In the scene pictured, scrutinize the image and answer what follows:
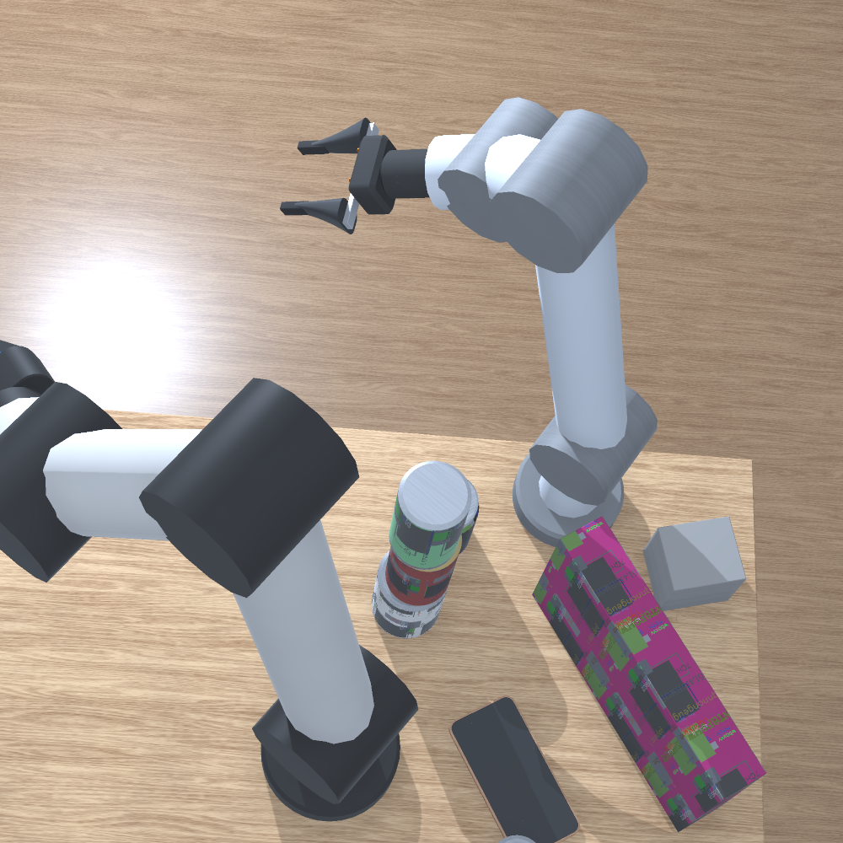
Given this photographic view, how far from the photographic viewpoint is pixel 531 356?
8.883ft

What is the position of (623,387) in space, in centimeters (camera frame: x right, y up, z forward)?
(19.5, 3.3, 164.3)

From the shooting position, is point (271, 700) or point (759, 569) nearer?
point (271, 700)

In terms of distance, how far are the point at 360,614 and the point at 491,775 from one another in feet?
0.72

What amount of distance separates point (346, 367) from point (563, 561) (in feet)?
3.37

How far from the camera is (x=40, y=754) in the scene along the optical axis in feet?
5.71

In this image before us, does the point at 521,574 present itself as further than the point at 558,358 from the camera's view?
Yes

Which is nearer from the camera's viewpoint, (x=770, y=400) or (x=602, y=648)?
(x=602, y=648)

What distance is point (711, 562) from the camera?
1.80m

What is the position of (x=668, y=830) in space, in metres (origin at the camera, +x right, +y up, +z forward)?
(0.256, -0.425, 1.768)

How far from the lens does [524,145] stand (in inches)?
58.17

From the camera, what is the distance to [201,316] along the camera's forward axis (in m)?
2.68

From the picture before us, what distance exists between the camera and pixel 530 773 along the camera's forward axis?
1.77 metres

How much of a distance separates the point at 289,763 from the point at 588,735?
353mm

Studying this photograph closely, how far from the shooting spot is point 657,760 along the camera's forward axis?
172.2cm

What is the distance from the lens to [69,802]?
1.73 metres

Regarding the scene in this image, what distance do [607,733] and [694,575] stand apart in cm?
19.2
